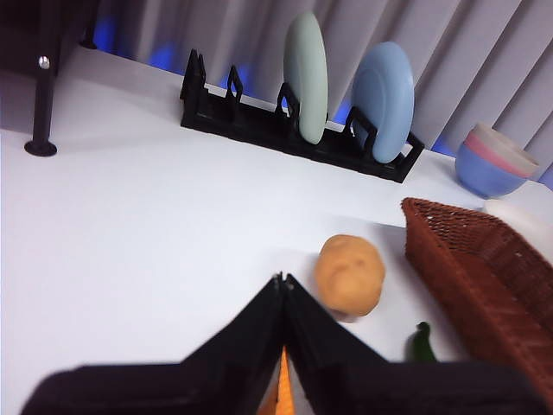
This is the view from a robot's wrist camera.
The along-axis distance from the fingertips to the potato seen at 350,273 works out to 175 mm.
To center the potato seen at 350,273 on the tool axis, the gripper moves 57 mm to the right and 95 mm down.
